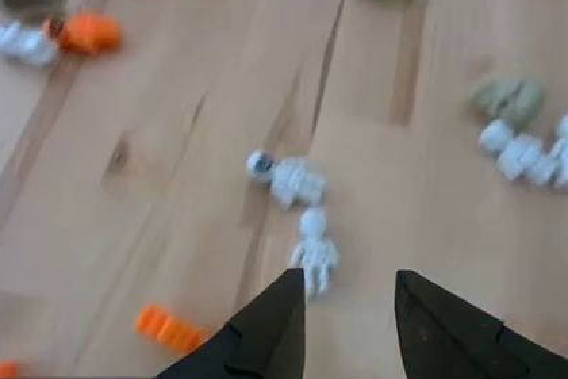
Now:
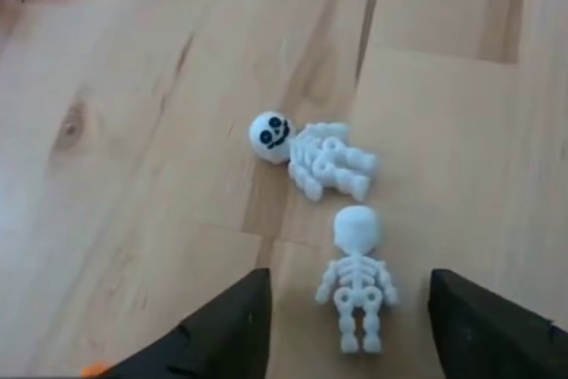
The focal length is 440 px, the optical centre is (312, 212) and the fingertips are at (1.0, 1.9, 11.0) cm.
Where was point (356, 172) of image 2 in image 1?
[313, 188]
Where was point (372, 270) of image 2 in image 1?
[324, 245]
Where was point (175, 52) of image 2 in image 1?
[192, 107]
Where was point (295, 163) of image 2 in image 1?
[276, 183]
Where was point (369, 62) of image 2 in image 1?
[322, 121]
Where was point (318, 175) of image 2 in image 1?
[290, 190]
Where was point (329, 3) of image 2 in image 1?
[294, 85]
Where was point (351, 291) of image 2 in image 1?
[311, 258]
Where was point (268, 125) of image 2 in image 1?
[260, 158]
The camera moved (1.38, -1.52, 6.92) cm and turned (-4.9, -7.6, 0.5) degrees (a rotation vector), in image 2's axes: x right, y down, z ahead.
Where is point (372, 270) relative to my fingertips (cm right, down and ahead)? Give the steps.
In image 1: (324, 245)
Lens distortion: small
Corrected for the turn = (324, 245) rotated by (4.9, 7.6, -0.5) degrees = (383, 207)
Shift in y = 207 − 270 = -63 px
Pixels from centre = 207 − 212 = -5 px
Depth = (focal length × move down − pixels from centre × move ahead) / shift = (440 × (-1.52) − (-5) × 6.92) / (-63) = (-668.8 − (-34.6)) / (-63) = -634.2 / (-63) = 10.1 cm
Right of the camera = (x − centre x) × depth / focal length = (372 − 312) × 10.1 / 440 = 1.4 cm
Down from the camera = (y − centre y) × depth / focal length = (270 − 212) × 10.1 / 440 = 1.3 cm
Offset = (right, down, depth) − fingertips = (1.4, 1.3, 10.1) − (1.0, 1.9, 11.0) = (0.4, -0.6, -0.9) cm
Between the fingers? yes
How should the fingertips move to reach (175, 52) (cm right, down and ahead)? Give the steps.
In image 1: (192, 107)
Lens distortion: small
Corrected for the turn = (192, 107) rotated by (4.9, 7.6, -0.5) degrees = (250, 71)
Shift in x = 250 − 175 = 75 px
Pixels from centre = 250 − 312 = -62 px
Depth = (focal length × move right − pixels from centre × move ahead) / shift = (440 × 1.38 − (-62) × 6.92) / 75 = (607.2 − (-429.04)) / 75 = 1036.24 / 75 = 13.8 cm
Right of the camera = (x − centre x) × depth / focal length = (175 − 312) × 13.8 / 440 = -4.3 cm
Down from the camera = (y − centre y) × depth / focal length = (52 − 212) × 13.8 / 440 = -5.0 cm
Offset = (right, down, depth) − fingertips = (-4.3, -5.0, 13.8) − (1.0, 1.9, 11.0) = (-5.3, -6.9, 2.8) cm
Between the fingers? no
